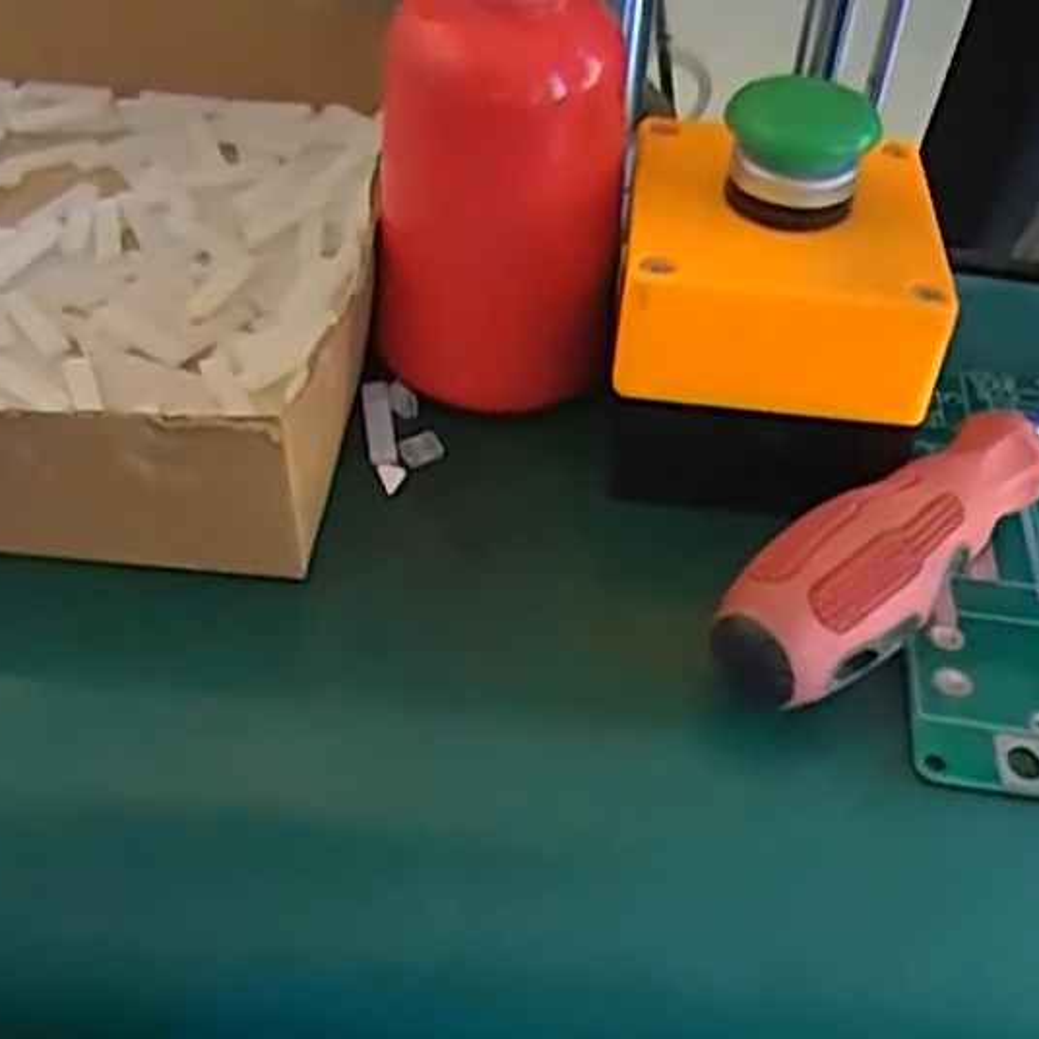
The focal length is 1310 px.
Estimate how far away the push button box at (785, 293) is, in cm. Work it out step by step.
Opposite edges: (779, 74), (776, 511)
Real size: about 10.4 cm
Apparent size = sqrt((779 - 776)^2 + (511 - 74)^2) = 437 px
Distance from the camera = focal length * real size / apparent size = 1310 * 10.4 / 437 = 31.2 cm
